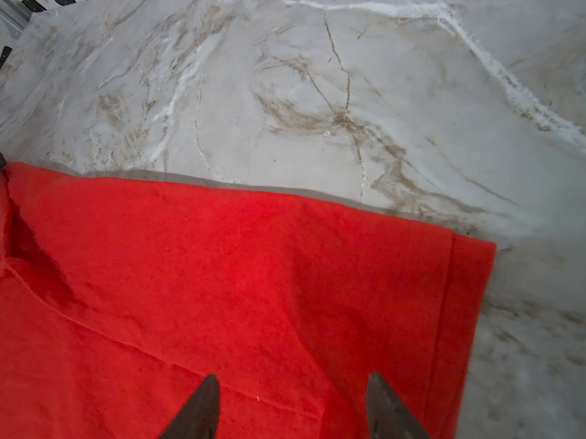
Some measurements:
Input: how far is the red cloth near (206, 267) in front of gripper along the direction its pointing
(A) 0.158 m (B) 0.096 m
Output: B
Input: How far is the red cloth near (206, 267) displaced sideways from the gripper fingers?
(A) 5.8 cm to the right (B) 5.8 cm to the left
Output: B
